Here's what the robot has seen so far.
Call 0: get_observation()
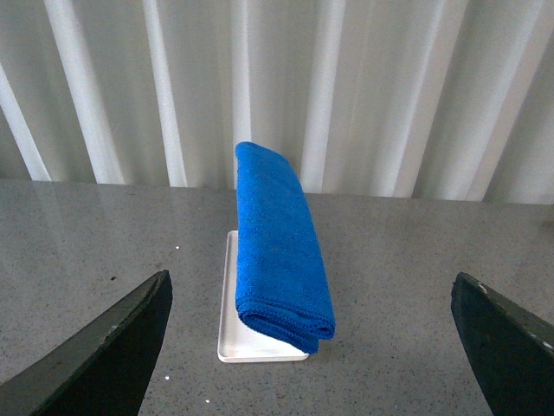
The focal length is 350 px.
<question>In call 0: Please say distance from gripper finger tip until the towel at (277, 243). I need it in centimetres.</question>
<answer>Roughly 24.8 centimetres.</answer>
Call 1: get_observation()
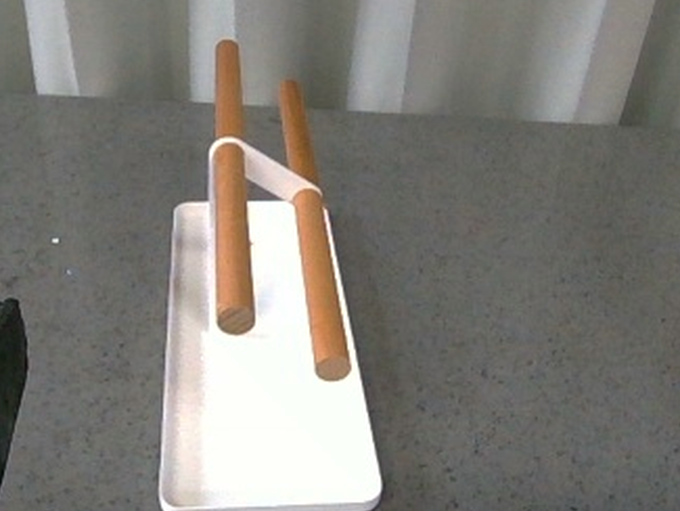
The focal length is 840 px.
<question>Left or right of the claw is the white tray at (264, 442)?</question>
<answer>Confirmed: left.</answer>
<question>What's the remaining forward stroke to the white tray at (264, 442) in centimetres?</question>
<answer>About 21.3 centimetres along the axis.</answer>
